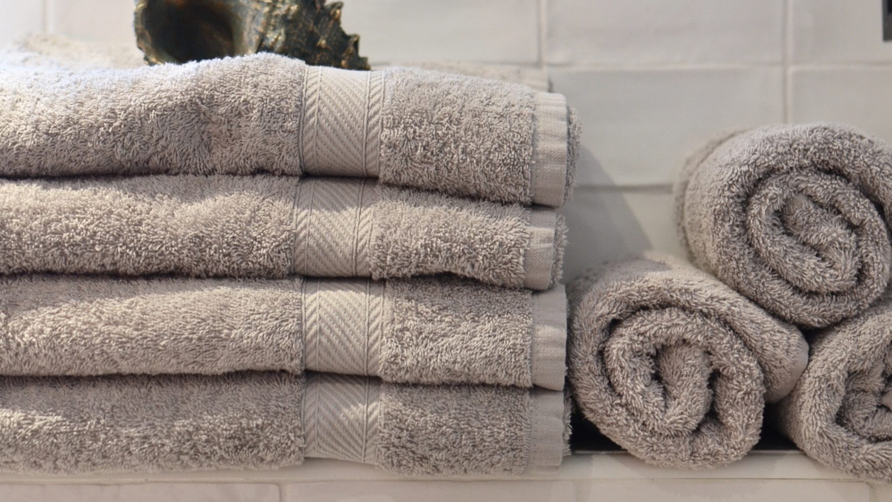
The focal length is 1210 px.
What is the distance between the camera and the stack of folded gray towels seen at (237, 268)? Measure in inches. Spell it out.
Twenty-four inches.
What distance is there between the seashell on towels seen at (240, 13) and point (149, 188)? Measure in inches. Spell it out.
Five inches.
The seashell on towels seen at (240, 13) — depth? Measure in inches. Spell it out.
Twenty-seven inches.
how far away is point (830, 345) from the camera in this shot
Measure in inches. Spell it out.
Twenty-four inches.
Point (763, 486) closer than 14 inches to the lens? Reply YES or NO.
NO.
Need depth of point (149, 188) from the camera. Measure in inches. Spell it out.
Twenty-four inches.
